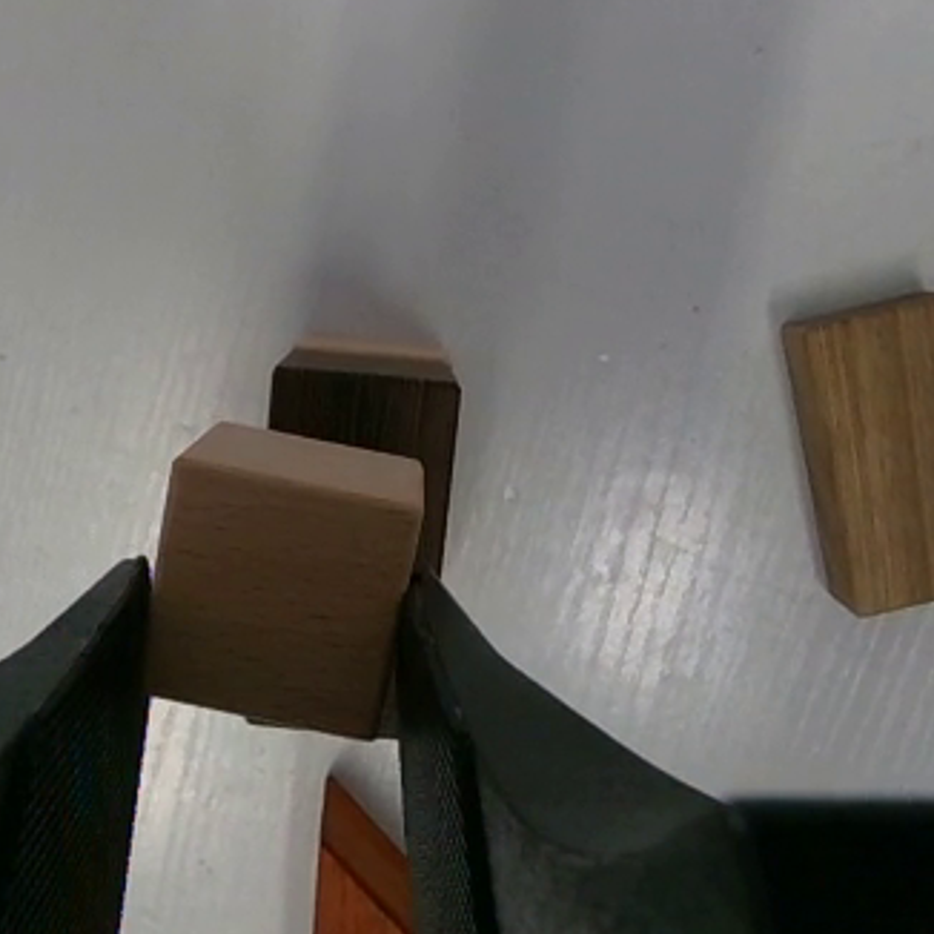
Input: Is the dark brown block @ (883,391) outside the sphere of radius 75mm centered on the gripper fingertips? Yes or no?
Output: yes
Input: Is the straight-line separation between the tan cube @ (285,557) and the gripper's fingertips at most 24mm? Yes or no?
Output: yes
